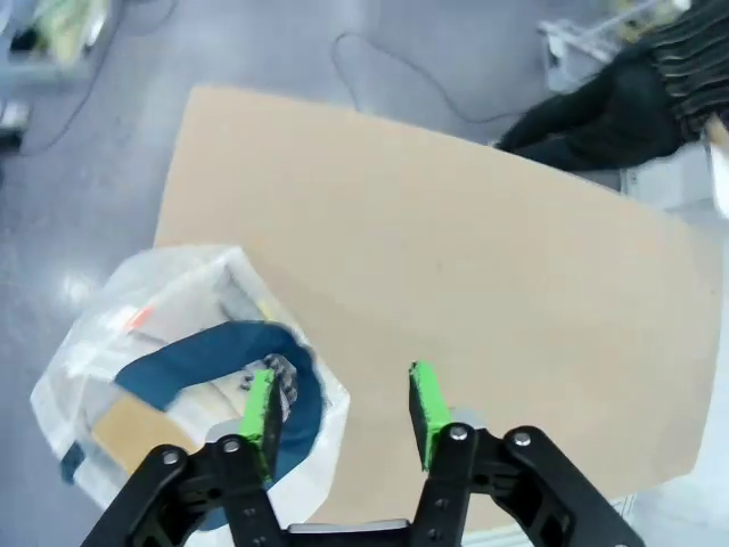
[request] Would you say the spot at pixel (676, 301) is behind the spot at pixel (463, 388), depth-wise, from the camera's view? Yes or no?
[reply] yes
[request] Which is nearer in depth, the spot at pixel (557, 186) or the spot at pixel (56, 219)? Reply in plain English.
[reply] Of the spot at pixel (557, 186) and the spot at pixel (56, 219), the shallower in depth is the spot at pixel (557, 186).
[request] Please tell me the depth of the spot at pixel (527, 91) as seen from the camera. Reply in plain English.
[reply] Along the camera's viewing axis, the spot at pixel (527, 91) is 165.3 cm out.
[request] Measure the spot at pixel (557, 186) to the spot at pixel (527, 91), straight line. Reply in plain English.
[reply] The spot at pixel (557, 186) and the spot at pixel (527, 91) sit about 134.8 cm from each other.
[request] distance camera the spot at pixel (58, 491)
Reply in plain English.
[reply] Measured from the camera, the spot at pixel (58, 491) is 116.8 cm away.
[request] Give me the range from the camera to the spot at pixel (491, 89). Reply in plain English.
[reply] Looking through the camera, the spot at pixel (491, 89) is about 160.8 cm away.
